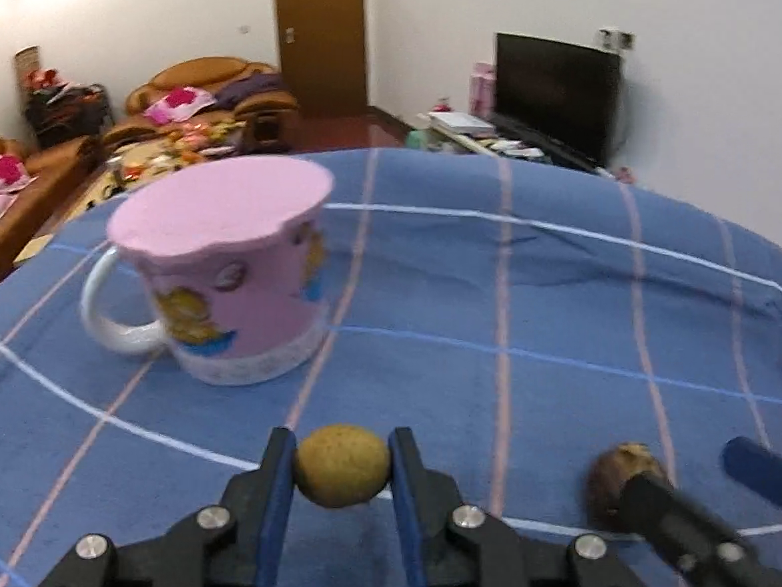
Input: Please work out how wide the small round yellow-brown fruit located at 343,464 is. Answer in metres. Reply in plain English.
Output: For the small round yellow-brown fruit located at 343,464, the width is 0.025 m.
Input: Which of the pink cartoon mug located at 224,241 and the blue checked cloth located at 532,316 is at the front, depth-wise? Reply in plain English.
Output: Out of the pink cartoon mug located at 224,241 and the blue checked cloth located at 532,316, closest to the camera is the pink cartoon mug.
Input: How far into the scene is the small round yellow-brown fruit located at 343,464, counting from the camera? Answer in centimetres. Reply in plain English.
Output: Looking through the camera, the small round yellow-brown fruit located at 343,464 is about 10.0 cm away.
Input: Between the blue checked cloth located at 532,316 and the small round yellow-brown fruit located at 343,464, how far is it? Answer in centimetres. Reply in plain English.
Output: The segment joining the small round yellow-brown fruit located at 343,464 and the blue checked cloth located at 532,316 has a length of 15.5 cm.
